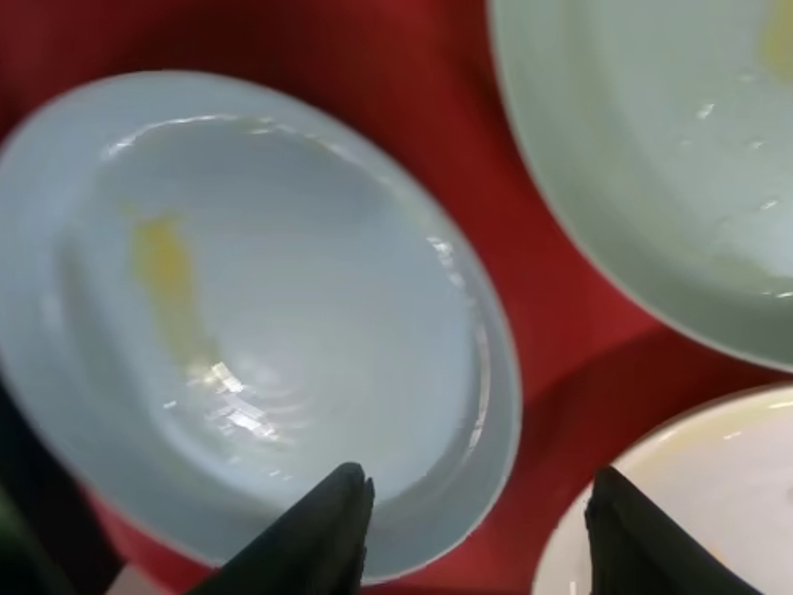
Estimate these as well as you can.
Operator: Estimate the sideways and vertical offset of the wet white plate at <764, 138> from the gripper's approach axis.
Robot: 0.073 m right, then 0.051 m up
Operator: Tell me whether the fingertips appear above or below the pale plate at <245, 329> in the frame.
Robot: below
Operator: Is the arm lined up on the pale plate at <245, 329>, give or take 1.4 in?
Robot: no
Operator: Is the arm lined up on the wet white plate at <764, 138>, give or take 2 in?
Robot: no
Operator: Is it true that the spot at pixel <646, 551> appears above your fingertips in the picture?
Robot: no
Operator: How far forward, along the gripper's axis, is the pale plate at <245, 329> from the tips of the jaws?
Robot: 0.095 m
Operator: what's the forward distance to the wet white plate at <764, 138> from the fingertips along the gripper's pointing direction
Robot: 0.069 m
